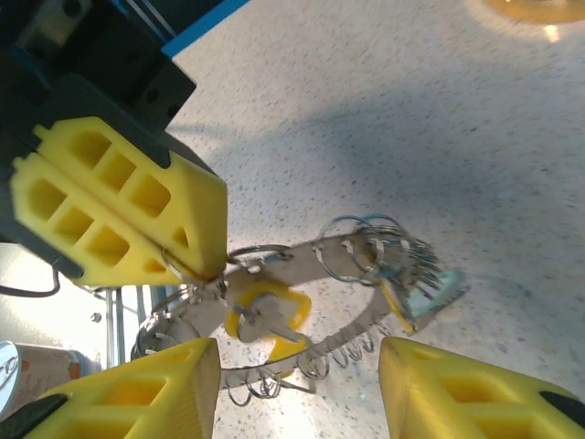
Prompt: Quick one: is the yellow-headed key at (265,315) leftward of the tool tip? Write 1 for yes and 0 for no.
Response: 1

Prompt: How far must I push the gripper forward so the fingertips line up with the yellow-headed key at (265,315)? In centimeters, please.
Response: Along the gripper's pointing direction, the yellow-headed key at (265,315) lies ahead of the fingertips by 2.9 cm.

